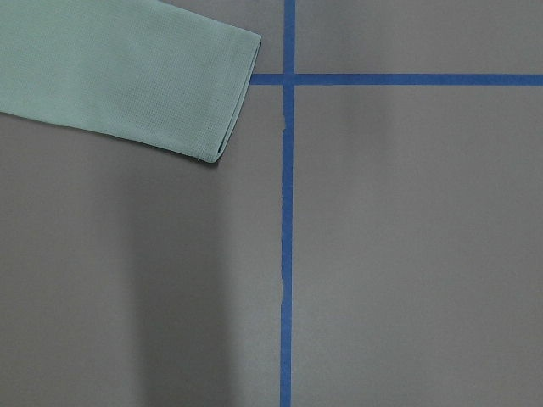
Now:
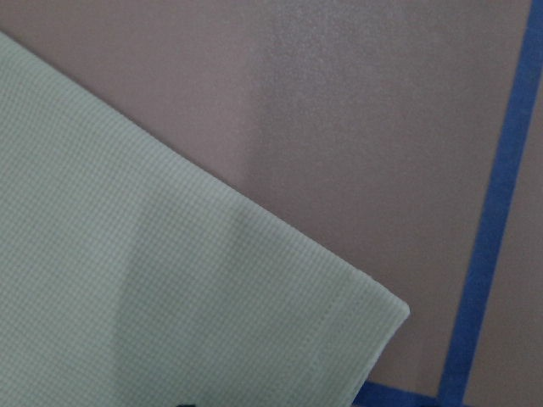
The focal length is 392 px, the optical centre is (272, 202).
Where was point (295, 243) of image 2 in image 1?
[210, 22]
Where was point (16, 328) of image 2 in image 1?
[108, 84]
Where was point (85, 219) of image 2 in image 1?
[124, 33]
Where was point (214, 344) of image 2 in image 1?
[188, 71]
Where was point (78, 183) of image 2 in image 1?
[117, 20]
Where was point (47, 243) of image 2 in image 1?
[111, 47]
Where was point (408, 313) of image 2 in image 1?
[260, 38]
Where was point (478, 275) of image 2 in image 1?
[287, 17]
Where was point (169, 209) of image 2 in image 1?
[156, 21]
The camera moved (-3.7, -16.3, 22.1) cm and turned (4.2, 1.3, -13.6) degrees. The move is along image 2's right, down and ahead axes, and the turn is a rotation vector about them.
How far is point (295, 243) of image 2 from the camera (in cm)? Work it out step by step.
Match in image 1: (210, 22)
Lens distortion: small
Without the rotation = (210, 22) rotated by (-4.2, -1.3, 13.6) degrees = (243, 45)
Shift in y = 45 - 243 = -198 px
Pixels from centre = 45 - 202 = -157 px
Depth = (focal length * move down - pixels from centre * move ahead) / shift = (392 * (-16.3) - (-157) * 22.1) / (-198) = (-6389.6 - (-3469.7)) / (-198) = -2919.9 / (-198) = 14.7 cm
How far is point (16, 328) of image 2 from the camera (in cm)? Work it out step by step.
Match in image 1: (108, 84)
Lens distortion: small
Without the rotation = (108, 84) rotated by (-4.2, -1.3, 13.6) degrees = (130, 78)
Shift in y = 78 - 328 = -250 px
Pixels from centre = 78 - 202 = -124 px
Depth = (focal length * move down - pixels from centre * move ahead) / shift = (392 * (-16.3) - (-124) * 22.1) / (-250) = (-6389.6 - (-2740.4)) / (-250) = -3649.2 / (-250) = 14.6 cm
